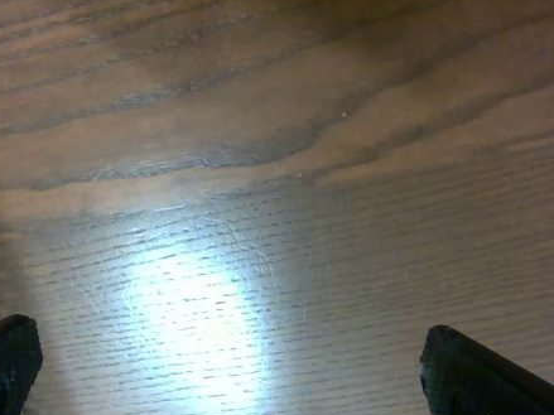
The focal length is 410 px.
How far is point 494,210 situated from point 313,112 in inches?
3.54

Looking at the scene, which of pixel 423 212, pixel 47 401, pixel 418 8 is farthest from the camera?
pixel 47 401

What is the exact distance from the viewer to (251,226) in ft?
0.607

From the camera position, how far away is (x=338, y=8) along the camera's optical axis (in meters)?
0.160

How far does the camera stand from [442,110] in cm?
17.4

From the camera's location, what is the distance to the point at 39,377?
203 mm

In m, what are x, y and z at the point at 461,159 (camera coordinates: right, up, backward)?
(0.076, 0.020, -0.181)

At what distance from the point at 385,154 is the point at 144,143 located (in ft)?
0.336

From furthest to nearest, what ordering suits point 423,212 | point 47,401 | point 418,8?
point 47,401 → point 423,212 → point 418,8

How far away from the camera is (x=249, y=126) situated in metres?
0.172

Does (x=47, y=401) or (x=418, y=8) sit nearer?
(x=418, y=8)

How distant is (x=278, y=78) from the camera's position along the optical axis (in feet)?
0.546

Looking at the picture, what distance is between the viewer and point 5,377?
0.260ft

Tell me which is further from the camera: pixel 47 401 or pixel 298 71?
pixel 47 401

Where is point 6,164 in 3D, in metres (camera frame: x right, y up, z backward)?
(-0.121, 0.019, -0.169)

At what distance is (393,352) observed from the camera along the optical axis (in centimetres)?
20.9

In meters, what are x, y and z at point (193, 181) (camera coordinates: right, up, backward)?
(-0.037, 0.012, -0.177)

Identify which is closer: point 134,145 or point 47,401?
point 134,145

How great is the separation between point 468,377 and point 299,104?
0.118m

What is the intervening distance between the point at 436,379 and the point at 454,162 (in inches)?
4.37

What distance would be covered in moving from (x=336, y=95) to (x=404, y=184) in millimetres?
49

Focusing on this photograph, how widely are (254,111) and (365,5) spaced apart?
5.8 centimetres

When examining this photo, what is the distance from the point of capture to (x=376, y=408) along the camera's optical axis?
21.9 cm
